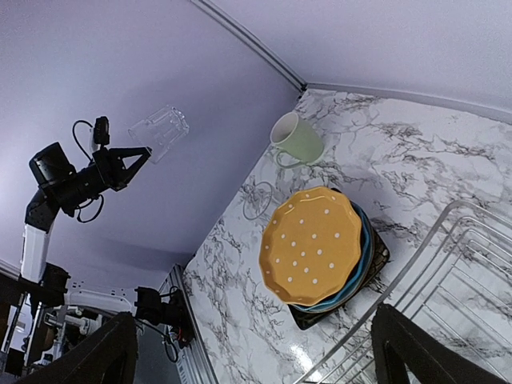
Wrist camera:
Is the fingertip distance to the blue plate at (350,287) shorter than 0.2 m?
no
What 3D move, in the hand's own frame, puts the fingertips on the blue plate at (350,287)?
right by 0.138 m, then down by 0.190 m, then forward by 0.191 m
